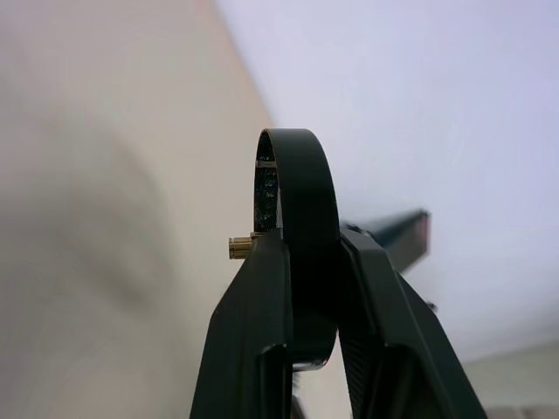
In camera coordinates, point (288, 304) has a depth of 0.064 metres.
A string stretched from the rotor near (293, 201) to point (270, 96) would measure 0.510 metres.
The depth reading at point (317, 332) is 0.085 metres.
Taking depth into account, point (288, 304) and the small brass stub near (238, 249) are 0.053 metres apart.
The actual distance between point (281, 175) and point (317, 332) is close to 0.040 metres.
